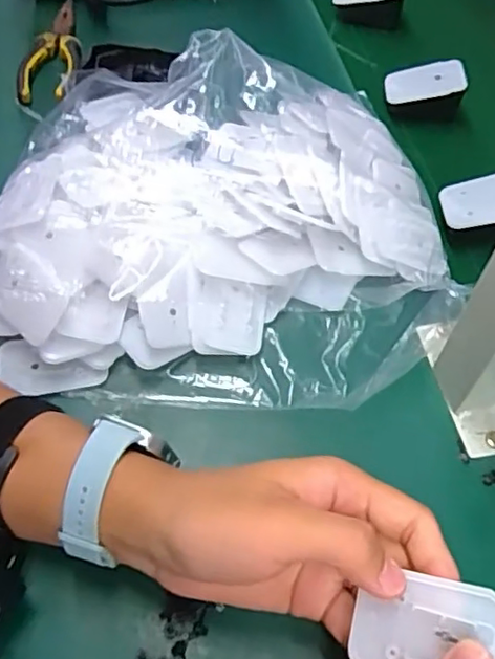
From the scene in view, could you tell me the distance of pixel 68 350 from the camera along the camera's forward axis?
41.2cm

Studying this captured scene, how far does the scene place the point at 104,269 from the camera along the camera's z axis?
0.417m

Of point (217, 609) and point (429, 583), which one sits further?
point (217, 609)

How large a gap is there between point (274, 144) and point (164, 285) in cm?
14.9

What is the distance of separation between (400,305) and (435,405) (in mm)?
77

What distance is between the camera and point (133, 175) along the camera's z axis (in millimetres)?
454

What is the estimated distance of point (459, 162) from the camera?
59.6 centimetres

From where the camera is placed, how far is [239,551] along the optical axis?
262mm

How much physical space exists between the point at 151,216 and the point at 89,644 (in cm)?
25.5

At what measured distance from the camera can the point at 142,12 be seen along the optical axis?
25.82 inches

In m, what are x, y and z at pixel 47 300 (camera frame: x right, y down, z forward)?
(-0.121, -0.018, 0.396)

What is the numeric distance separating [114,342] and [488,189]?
12.00 inches

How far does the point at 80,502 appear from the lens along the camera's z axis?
1.017ft

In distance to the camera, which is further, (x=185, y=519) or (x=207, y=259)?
(x=207, y=259)

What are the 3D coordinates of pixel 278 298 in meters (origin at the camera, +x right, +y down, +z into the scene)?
(0.022, -0.022, 0.445)

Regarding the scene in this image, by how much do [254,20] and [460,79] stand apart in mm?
239

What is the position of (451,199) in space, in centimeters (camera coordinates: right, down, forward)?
(16.1, -10.2, 49.8)

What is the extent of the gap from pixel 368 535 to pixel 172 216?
0.256 metres

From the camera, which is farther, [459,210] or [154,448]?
[459,210]

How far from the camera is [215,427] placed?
1.352 feet

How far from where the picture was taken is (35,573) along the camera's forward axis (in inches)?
14.31

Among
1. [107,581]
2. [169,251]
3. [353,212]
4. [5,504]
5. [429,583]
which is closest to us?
[429,583]

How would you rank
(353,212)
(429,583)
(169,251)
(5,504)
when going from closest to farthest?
1. (429,583)
2. (5,504)
3. (169,251)
4. (353,212)
